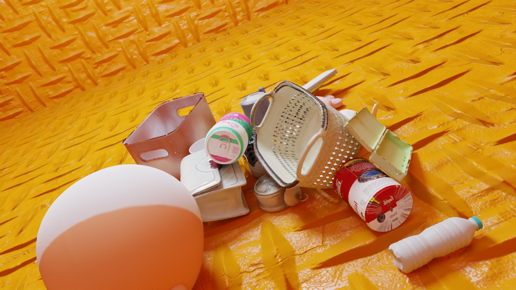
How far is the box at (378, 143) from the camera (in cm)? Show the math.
Edge pixels: (349, 118), (408, 169)
Actual size ~ 14.7 cm
Size in pixels = sqrt((408 - 349)**2 + (169 - 118)**2) = 78 px
Focal length ~ 370 px
Distance from the camera = focal length * actual size / size in pixels = 370 * 14.7 / 78 = 69.7 cm
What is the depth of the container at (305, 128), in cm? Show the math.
Edge pixels: (253, 144), (360, 144)
Actual size ~ 21.9 cm
Size in pixels = 360 - 253 = 107 px
Distance from the camera = focal length * actual size / size in pixels = 370 * 21.9 / 107 = 75.7 cm
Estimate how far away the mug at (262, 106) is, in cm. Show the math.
Edge pixels: (242, 98), (260, 124)
Actual size ~ 9.3 cm
Size in pixels = sqrt((260 - 242)**2 + (124 - 98)**2) = 32 px
Distance from the camera = focal length * actual size / size in pixels = 370 * 9.3 / 32 = 107.5 cm
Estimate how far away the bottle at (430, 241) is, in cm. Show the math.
Edge pixels: (393, 261), (481, 221)
Actual size ~ 14.2 cm
Size in pixels = sqrt((481 - 393)**2 + (261 - 221)**2) = 97 px
Distance from the camera = focal length * actual size / size in pixels = 370 * 14.2 / 97 = 54.2 cm
